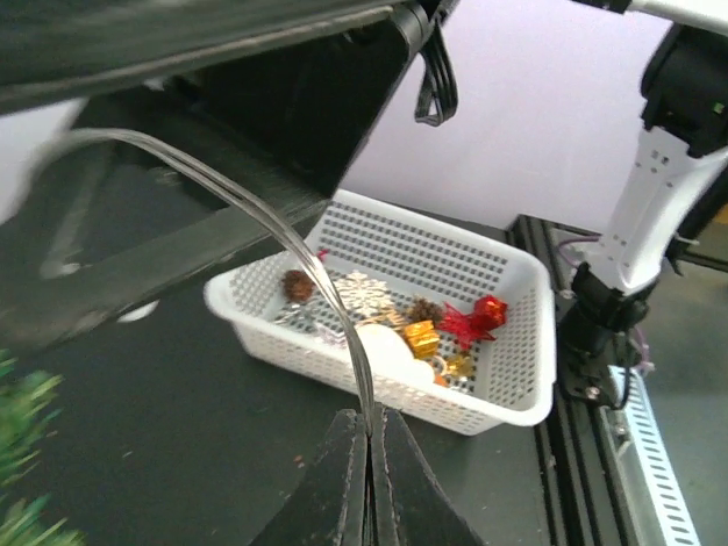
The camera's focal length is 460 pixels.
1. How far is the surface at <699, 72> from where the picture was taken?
About 13.2 in.
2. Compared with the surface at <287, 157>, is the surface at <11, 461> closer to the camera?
No.
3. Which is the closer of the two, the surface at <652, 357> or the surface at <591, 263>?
The surface at <591, 263>.
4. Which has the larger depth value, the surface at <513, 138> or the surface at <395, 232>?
The surface at <513, 138>.
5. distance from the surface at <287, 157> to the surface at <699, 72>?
About 14.3 in.
